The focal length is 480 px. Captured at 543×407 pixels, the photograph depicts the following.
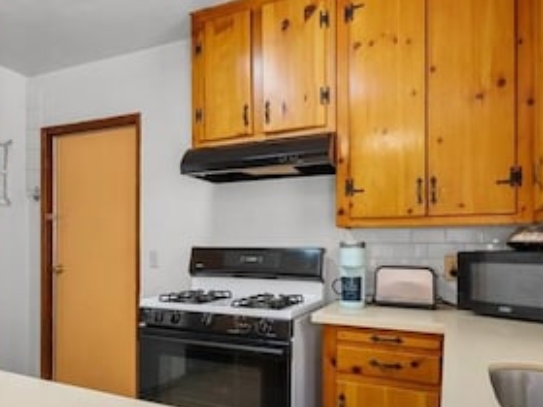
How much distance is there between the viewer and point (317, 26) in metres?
2.59

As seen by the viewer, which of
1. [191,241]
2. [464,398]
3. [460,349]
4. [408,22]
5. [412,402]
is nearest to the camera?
[464,398]

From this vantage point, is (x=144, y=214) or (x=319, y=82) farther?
(x=144, y=214)

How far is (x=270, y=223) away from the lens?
2.89 m

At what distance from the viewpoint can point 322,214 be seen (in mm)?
2814

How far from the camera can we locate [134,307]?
311 centimetres

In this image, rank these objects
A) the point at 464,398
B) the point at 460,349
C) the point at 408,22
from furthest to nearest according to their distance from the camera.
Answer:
the point at 408,22, the point at 460,349, the point at 464,398

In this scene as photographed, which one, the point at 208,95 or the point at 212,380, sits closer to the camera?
the point at 212,380

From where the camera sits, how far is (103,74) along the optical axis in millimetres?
3322

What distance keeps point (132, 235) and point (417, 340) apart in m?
1.92

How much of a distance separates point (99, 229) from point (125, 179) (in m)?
0.41

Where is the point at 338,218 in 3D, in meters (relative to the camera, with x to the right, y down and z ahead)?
(0.30, 0.09, 2.58)

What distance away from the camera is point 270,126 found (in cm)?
261

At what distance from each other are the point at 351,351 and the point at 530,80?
132 centimetres

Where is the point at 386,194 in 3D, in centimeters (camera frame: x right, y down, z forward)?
(50, -3, 249)

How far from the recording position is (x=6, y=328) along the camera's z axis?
3.07 m

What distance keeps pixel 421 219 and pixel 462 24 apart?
867mm

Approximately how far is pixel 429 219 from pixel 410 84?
0.63 meters

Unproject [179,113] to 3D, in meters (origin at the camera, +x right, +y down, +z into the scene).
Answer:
(-0.62, -0.57, 3.11)

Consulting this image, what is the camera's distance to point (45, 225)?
333 cm

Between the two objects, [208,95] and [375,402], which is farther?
[208,95]

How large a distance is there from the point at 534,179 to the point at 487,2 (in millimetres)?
789

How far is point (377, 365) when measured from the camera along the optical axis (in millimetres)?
2108
